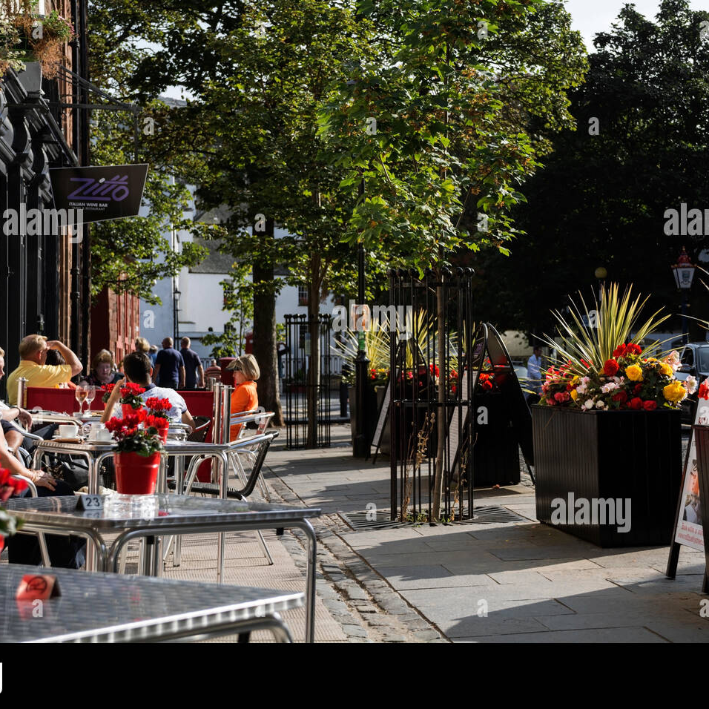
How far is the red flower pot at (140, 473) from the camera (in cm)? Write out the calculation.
Edges: (113, 458), (161, 458)
Physical size ≈ 18.3 cm
Size in pixels = 161 − 113 = 48 px
Focal length ≈ 1070 px
Distance = focal length × physical size / size in pixels = 1070 × 18.3 / 48 = 407.9 cm
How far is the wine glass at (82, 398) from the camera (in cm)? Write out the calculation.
Edges: (84, 386), (80, 414)
Physical size ≈ 22.0 cm
Size in pixels = √((84 − 80)² + (414 − 386)²) = 28 px
Distance = focal length × physical size / size in pixels = 1070 × 22.0 / 28 = 840.7 cm
